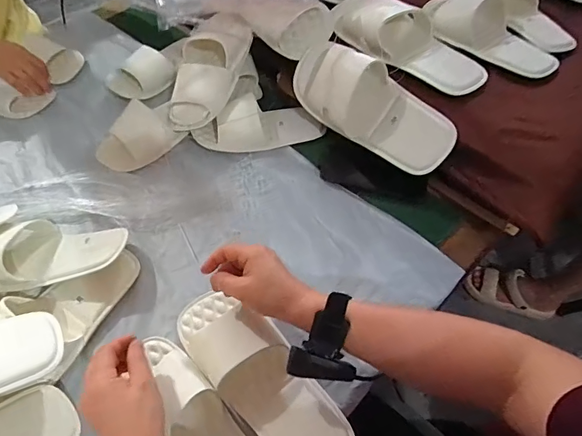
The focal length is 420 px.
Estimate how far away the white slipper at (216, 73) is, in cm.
71.4
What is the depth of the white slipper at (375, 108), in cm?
64.8
